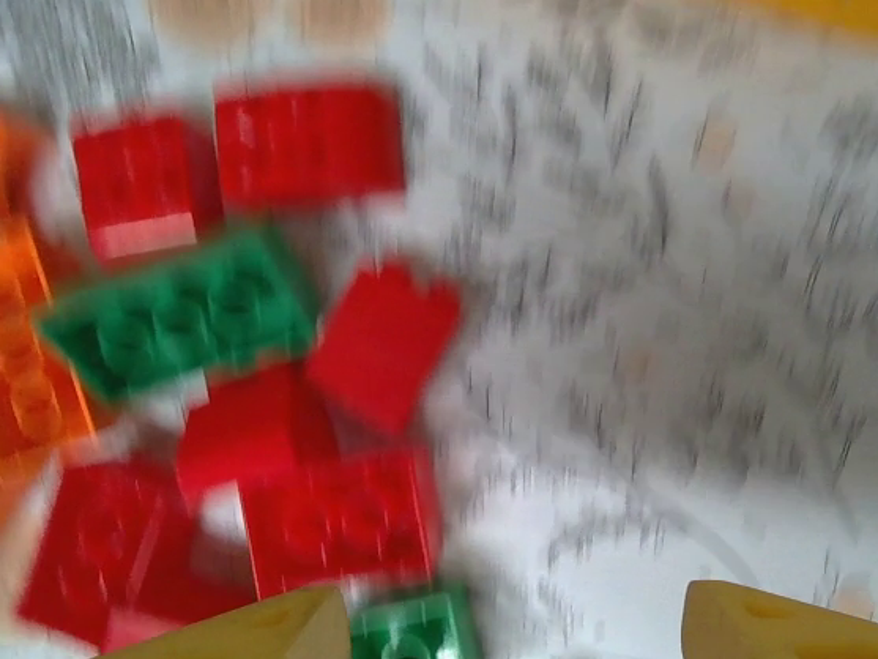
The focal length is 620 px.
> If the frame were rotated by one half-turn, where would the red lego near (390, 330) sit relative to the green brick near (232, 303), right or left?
left
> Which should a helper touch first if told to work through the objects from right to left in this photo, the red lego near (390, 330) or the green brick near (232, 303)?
the red lego
